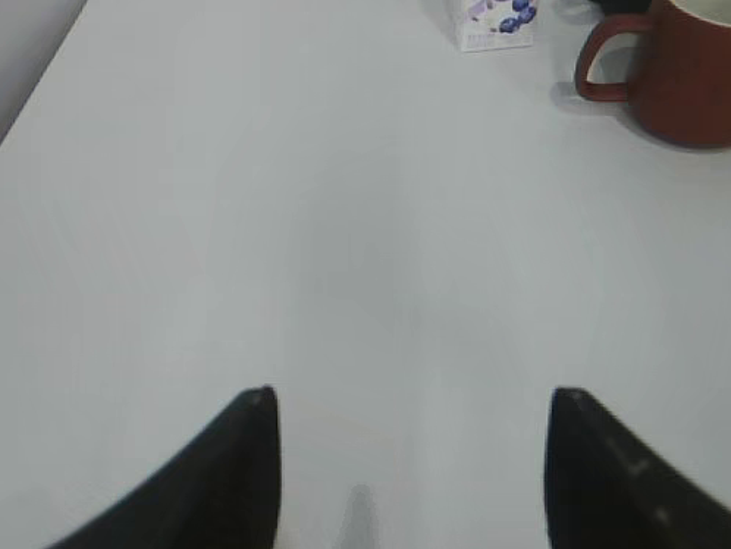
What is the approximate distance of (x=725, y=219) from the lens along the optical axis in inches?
15.27

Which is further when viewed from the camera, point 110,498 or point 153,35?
point 153,35

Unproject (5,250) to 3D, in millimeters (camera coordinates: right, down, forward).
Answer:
(-195, -13, 402)

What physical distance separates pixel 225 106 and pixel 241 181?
0.076 metres

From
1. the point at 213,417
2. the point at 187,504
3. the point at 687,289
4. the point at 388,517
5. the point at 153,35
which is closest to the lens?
the point at 187,504

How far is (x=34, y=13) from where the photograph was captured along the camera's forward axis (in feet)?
1.838

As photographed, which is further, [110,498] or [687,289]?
[687,289]

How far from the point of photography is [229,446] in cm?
9.7

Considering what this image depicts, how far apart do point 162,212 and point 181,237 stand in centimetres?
2.5

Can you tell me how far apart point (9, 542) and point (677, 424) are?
0.278 meters

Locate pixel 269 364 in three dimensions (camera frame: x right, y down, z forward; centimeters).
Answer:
(-4.5, 4.2, 34.4)

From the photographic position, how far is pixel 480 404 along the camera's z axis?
324 millimetres

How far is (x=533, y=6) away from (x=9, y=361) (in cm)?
38.1

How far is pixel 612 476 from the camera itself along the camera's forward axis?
0.088 meters

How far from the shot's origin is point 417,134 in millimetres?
449

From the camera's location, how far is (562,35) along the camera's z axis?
1.678ft

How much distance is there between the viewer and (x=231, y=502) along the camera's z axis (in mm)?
94

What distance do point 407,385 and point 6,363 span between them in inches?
7.48

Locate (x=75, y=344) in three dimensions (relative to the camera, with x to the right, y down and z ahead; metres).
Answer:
(-0.139, 0.033, 0.358)

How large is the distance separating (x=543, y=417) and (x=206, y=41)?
37.0 centimetres

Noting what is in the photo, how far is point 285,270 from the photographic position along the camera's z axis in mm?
381

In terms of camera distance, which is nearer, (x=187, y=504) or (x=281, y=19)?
(x=187, y=504)

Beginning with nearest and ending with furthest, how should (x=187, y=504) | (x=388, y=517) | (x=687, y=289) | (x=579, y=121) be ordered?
(x=187, y=504)
(x=388, y=517)
(x=687, y=289)
(x=579, y=121)
